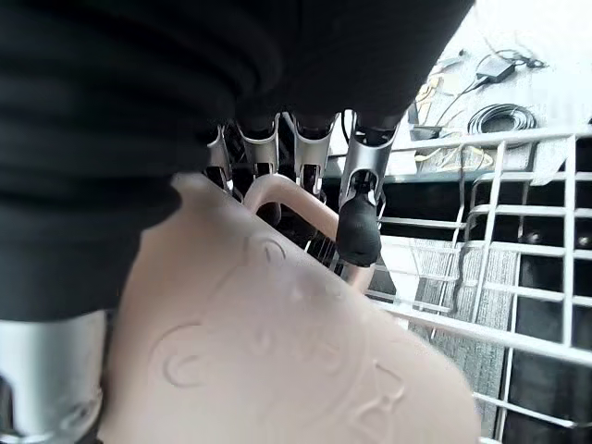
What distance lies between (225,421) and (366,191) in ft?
0.312

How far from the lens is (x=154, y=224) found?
0.200 feet

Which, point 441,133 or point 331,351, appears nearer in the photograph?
point 331,351

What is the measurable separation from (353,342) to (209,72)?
0.257ft

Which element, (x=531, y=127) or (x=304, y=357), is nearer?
(x=304, y=357)

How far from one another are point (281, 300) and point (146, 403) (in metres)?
0.041

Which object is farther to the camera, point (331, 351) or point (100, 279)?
point (331, 351)

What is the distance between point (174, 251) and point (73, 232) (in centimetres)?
3.1

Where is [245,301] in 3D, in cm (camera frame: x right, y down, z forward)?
(-1.0, 1.8, 8.1)

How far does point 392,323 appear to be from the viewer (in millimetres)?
101

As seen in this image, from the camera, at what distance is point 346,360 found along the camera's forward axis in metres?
0.085

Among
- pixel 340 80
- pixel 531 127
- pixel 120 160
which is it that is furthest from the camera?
pixel 531 127

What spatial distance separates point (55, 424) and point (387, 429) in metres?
0.080

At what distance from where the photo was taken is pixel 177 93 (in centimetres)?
5.0

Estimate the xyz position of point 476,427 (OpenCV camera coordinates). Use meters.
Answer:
(0.062, 0.061, 0.094)

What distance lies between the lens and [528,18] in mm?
949

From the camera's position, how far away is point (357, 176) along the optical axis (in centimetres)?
12.2

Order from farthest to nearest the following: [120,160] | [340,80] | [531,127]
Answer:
[531,127] → [340,80] → [120,160]

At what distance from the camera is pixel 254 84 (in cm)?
6.5

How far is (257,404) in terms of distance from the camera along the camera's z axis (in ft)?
0.241

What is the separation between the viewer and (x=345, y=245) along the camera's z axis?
0.108 meters

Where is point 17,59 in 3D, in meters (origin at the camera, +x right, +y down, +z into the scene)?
(-0.035, -0.023, 0.039)

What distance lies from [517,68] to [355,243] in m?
1.115
